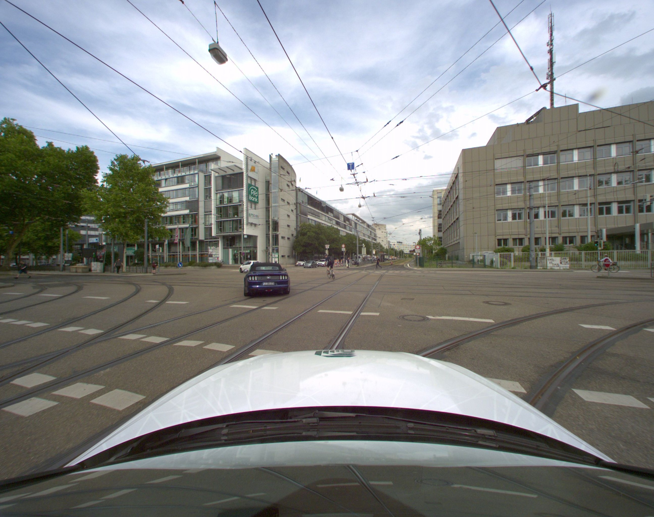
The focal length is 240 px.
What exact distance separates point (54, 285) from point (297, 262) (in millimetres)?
42504

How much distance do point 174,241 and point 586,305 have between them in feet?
240

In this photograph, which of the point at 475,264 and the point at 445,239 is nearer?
the point at 475,264

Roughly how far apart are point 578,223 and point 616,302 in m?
46.2

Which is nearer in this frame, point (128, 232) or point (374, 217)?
point (374, 217)

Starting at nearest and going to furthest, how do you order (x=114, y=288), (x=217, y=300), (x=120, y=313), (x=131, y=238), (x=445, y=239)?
(x=120, y=313) < (x=217, y=300) < (x=114, y=288) < (x=131, y=238) < (x=445, y=239)

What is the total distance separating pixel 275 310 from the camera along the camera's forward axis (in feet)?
24.2

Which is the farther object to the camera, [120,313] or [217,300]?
[217,300]

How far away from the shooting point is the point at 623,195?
38.8 meters

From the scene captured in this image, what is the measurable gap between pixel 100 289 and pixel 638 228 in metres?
56.8

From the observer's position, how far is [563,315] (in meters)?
6.20

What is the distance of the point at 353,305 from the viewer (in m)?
8.06

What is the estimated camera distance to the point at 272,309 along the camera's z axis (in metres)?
7.42

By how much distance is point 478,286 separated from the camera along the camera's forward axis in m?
12.8

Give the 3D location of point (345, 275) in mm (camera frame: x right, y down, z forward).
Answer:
(1259, 1669, 22026)

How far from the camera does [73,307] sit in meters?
8.29

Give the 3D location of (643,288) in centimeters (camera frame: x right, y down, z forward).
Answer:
(1438, 142, 1130)

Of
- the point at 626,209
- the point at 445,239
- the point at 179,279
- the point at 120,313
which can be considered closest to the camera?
the point at 120,313

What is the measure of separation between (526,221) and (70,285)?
58737 mm

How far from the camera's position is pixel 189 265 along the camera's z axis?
47.8 metres

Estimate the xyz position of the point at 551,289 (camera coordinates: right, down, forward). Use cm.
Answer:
(1020, 146, 1132)

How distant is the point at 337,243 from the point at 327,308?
64.6 metres

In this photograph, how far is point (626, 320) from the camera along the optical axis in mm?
5614
